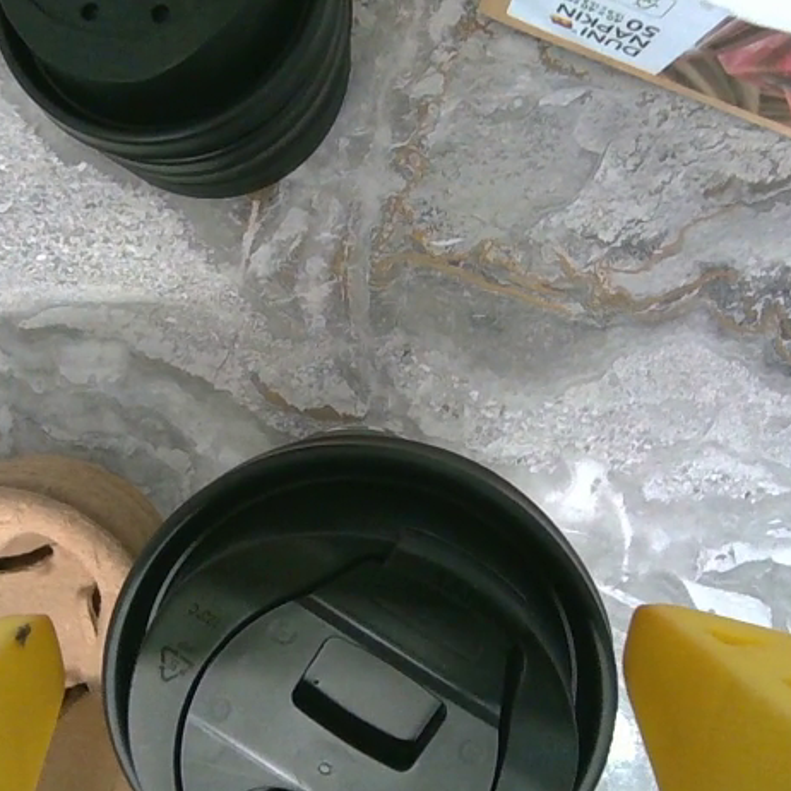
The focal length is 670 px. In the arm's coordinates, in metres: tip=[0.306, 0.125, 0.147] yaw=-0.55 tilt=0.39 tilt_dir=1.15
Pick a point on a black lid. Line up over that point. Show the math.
Black lid: pixel (360, 649)
Spot straight below the gripper: (343, 643)
Offset right in the image: about 0.002 m
Offset up in the image: about -0.001 m
Image right, in the arm's axes = (cos(yaw), sin(yaw)) = (cos(-0.55), sin(-0.55)) = (0.853, -0.523)
Image up, in the arm's axes = (-sin(yaw), cos(yaw)) = (0.523, 0.853)
Move = offset right * image right + offset up * image up = 0.002 * (0.853, -0.523) + (-0.001) * (0.523, 0.853) = (0.001, -0.002) m
Target = tip + move = (0.306, 0.125) + (0.001, -0.002) = (0.307, 0.123) m
Distance to move = sqrt(0.001^2 + (-0.002)^2) = 0.002 m
Lined up to begin with (within 0.02 m)? 0.002 < 0.02, so yes
